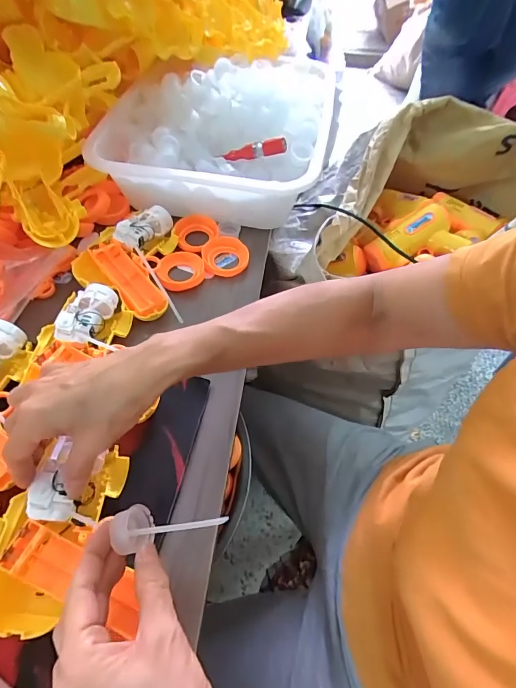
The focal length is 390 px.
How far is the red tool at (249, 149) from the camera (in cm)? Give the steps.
Edge pixels: (219, 157), (286, 142)
Real span across the view ≈ 8.9 cm
Span in the image = √((286 − 219)² + (157 − 142)²) = 69 px
Depth = focal length × real span ÷ span in the image = 390 × 8.9 ÷ 69 = 50.3 cm
